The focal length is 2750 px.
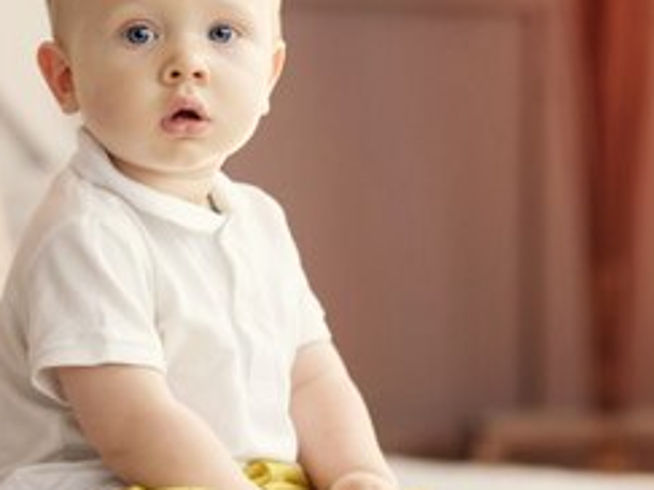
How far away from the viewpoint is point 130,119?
175 cm

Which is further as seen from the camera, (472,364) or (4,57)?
(472,364)

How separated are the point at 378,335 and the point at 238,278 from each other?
223 cm

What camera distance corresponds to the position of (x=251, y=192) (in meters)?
1.88

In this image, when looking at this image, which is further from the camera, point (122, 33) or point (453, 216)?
point (453, 216)

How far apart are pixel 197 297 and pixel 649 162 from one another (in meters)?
2.69

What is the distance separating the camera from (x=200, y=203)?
182 cm

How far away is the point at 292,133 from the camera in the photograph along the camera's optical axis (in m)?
3.91

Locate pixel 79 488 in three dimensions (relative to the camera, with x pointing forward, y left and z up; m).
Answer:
(1.71, 0.15, -0.15)

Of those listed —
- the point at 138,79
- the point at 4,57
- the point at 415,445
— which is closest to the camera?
the point at 138,79

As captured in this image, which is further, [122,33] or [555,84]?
[555,84]

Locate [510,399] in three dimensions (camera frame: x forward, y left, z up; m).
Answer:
(4.22, -0.28, -0.24)

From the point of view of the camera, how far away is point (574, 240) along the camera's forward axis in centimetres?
428

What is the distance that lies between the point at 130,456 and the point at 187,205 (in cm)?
20

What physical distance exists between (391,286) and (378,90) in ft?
0.95

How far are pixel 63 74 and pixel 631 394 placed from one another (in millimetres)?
2690

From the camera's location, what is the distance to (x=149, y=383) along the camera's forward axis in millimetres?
1690

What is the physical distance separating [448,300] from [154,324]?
7.87 ft

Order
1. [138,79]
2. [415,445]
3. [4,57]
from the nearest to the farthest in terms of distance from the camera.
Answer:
[138,79]
[4,57]
[415,445]

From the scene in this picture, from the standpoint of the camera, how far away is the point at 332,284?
3.97 m

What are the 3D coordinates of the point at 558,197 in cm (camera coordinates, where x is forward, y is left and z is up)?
(425, -36, 7)

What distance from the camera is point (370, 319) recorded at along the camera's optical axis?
4021 mm

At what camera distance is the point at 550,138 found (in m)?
4.24
